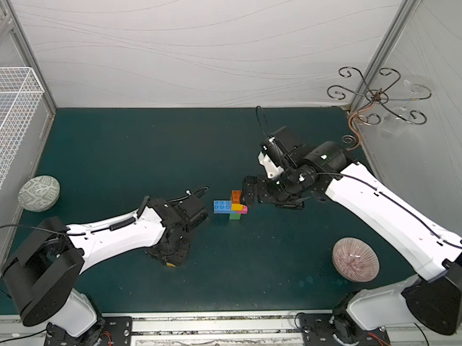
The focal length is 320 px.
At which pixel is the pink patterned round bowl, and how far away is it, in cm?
(354, 259), 85.0 cm
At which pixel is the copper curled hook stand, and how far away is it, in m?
(383, 94), 0.829 m
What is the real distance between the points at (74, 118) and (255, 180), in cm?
79.9
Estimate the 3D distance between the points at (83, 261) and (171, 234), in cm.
20.4
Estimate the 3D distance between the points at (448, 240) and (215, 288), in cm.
54.1
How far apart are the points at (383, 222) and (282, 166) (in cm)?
20.0
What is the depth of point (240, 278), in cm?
83.5
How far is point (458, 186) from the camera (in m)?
0.788
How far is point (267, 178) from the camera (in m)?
0.692
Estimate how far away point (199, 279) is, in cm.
83.5
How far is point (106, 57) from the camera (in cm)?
108.7
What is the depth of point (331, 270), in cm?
83.9
